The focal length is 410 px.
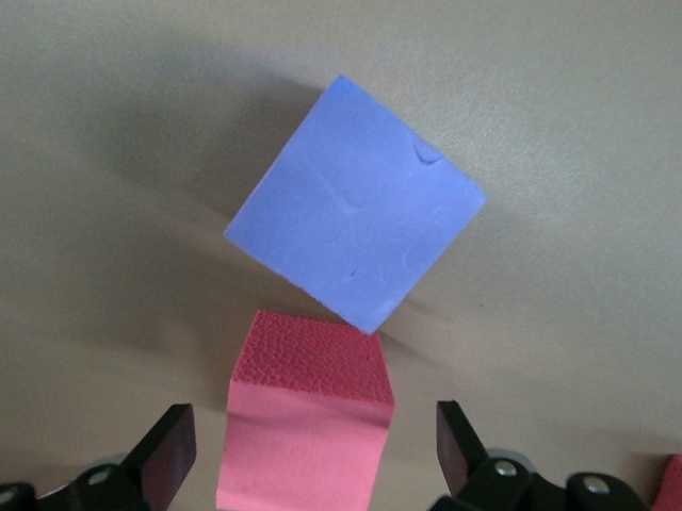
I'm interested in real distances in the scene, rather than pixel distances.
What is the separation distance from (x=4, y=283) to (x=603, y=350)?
291 mm

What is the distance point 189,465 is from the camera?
5.69 inches

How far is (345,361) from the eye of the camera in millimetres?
168

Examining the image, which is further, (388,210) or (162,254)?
(162,254)

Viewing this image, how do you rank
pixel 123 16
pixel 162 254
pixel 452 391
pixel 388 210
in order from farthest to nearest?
pixel 452 391 > pixel 162 254 > pixel 123 16 > pixel 388 210

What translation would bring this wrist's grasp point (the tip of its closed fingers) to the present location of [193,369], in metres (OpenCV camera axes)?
(-0.064, -0.003, 0.042)

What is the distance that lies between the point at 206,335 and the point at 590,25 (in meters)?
0.213

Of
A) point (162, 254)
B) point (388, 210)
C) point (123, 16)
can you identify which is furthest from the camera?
point (162, 254)

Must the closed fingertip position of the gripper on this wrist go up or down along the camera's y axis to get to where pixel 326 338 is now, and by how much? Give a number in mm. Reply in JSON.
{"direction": "up", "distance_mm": 24}

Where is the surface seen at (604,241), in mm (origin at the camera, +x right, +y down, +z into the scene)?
(120, -7, 188)

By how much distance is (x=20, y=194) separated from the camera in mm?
178

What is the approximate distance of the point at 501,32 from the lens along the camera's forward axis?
0.162m

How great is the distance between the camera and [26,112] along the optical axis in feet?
0.551

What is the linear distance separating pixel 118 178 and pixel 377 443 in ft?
0.497

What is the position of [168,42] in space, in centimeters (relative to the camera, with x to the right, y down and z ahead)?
(-6.9, -8.5, 16.1)

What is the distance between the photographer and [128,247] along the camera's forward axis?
0.610 feet

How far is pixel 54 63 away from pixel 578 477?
22.5 cm

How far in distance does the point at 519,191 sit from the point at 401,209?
3.31 inches

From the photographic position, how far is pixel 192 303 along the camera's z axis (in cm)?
19.5

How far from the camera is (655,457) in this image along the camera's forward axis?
226 millimetres

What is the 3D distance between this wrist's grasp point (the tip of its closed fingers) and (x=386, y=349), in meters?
0.053

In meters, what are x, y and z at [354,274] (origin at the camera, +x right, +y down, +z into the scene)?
(0.003, 0.005, 0.130)

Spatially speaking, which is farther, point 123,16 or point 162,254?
point 162,254

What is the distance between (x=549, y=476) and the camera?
0.229 metres

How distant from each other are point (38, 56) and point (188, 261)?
0.099 m

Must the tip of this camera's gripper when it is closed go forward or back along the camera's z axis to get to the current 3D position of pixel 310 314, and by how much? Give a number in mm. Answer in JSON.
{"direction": "forward", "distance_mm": 35}
